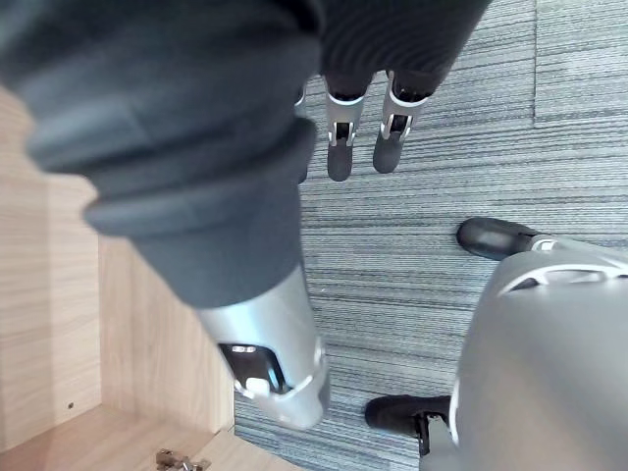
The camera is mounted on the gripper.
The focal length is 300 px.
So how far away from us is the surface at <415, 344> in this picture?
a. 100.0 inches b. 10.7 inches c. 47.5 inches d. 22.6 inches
d.
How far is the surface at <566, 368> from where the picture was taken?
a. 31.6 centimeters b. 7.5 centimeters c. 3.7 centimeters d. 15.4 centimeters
d.
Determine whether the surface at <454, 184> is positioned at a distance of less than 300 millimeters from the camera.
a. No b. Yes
a.
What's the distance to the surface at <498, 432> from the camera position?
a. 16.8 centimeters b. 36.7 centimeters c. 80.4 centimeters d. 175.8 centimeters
a.
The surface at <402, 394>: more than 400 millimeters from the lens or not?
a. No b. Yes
b.
